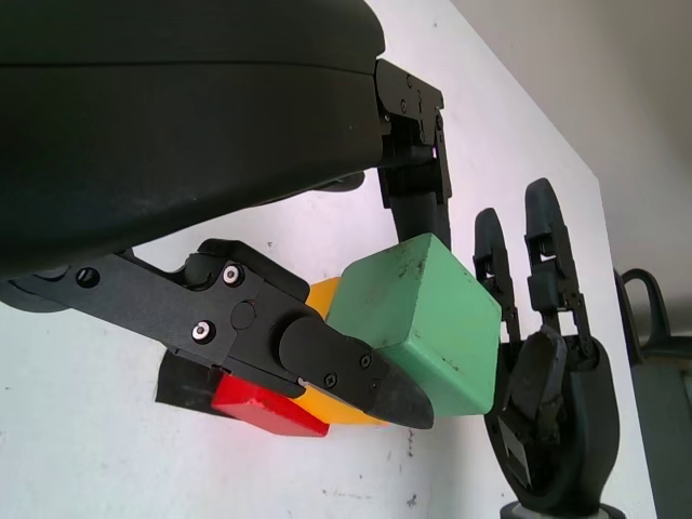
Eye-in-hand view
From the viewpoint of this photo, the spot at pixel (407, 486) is 301 mm away.
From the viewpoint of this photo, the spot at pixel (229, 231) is 248 mm away.
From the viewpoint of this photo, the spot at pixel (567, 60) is 629 mm away.
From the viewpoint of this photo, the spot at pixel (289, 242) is 276 mm away.
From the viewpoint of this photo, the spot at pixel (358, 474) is 273 mm away.
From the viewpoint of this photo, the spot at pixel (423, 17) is 503 mm away.
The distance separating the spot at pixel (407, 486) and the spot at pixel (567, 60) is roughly 633 mm.
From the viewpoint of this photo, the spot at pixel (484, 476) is 368 mm away.
